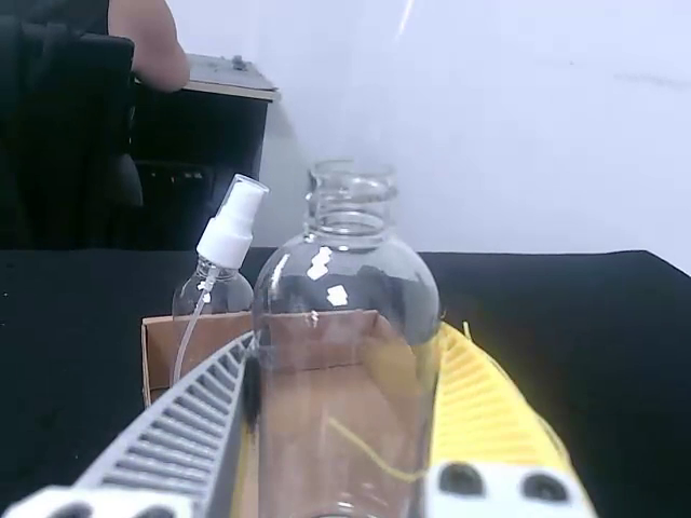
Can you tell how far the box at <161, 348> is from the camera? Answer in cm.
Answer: 28.4 cm
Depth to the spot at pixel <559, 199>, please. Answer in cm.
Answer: 80.0 cm
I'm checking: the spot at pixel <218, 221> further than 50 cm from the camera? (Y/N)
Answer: N
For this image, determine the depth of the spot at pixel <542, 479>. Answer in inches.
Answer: 3.0 in
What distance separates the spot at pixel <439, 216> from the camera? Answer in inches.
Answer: 43.0 in
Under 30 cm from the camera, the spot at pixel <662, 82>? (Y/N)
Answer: N
